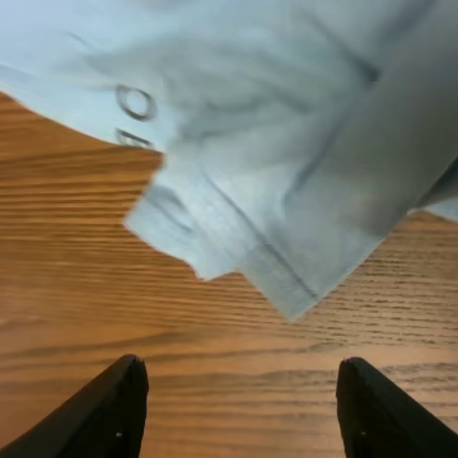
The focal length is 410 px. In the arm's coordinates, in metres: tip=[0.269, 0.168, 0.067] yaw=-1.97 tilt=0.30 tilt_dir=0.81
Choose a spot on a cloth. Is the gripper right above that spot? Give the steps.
Cloth: at (336, 115)
Where the gripper would land: (295, 256)
Offset right in the picture ≈ 0.012 m
Offset up in the picture ≈ 0.055 m
Picture right, in the arm's axes = (cos(yaw), sin(yaw)) = (cos(-1.97), sin(-1.97)) = (-0.389, -0.921)
Picture up, in the arm's axes = (-sin(yaw), cos(yaw)) = (0.921, -0.389)
Move = offset right × picture right + offset up × picture up = 0.012 × (-0.389, -0.921) + 0.055 × (0.921, -0.389) = (0.046, -0.032) m
Goal = tip + move = (0.269, 0.168) + (0.046, -0.032) = (0.315, 0.136) m
Length of the move = √(0.046² + (-0.032)²) = 0.056 m
Lined up (within 0.02 m)? 0.056 ≥ 0.02, so no
